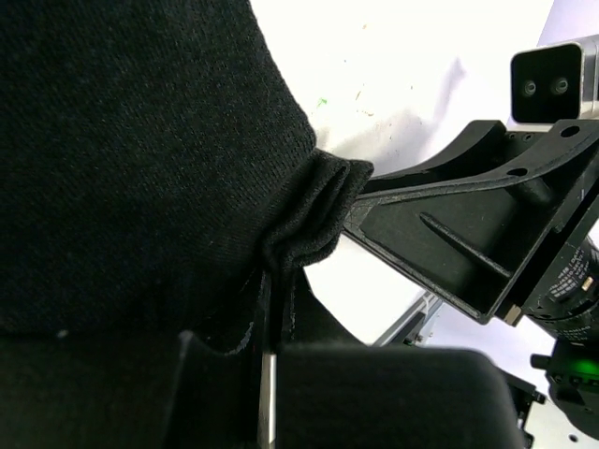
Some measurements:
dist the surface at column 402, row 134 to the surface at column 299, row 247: 136 millimeters
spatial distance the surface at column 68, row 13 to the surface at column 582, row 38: 226 millimeters
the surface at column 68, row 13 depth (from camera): 65 millimeters
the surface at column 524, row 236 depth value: 156 millimeters
